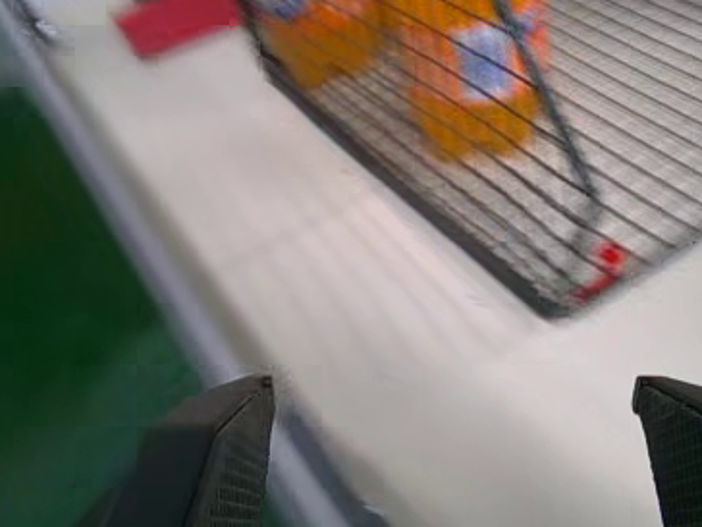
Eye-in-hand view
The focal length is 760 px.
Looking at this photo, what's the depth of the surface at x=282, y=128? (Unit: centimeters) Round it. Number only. 41
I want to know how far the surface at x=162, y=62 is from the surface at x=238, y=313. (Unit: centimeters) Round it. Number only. 24
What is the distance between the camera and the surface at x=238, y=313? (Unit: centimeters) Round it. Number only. 32
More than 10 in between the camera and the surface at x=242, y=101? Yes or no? yes
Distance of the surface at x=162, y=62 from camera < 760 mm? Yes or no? yes
